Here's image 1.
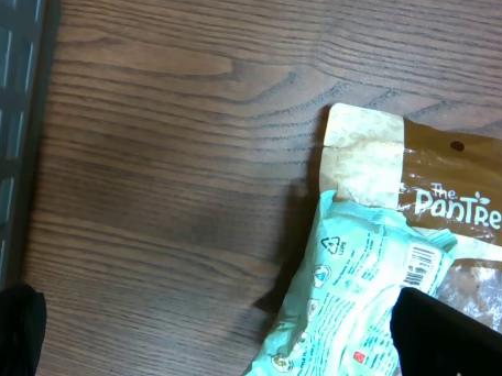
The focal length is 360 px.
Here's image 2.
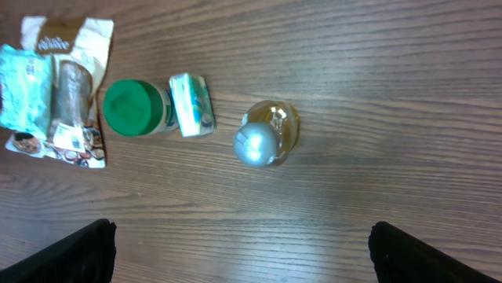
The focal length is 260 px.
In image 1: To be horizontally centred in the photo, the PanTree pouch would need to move left.
